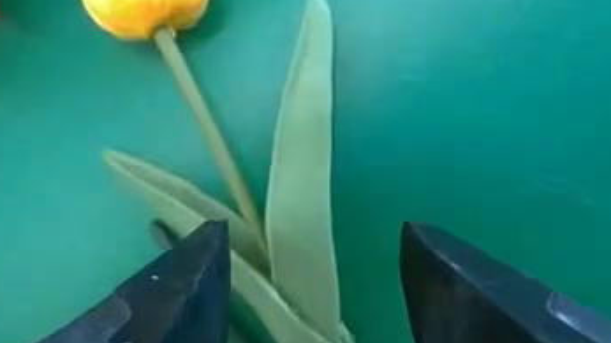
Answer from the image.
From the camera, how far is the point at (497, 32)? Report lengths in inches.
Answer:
~5.9 inches
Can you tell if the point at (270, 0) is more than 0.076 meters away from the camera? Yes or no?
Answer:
yes
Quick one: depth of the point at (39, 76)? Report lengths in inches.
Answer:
~6.1 inches
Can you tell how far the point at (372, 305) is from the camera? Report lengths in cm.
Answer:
~15.4 centimeters
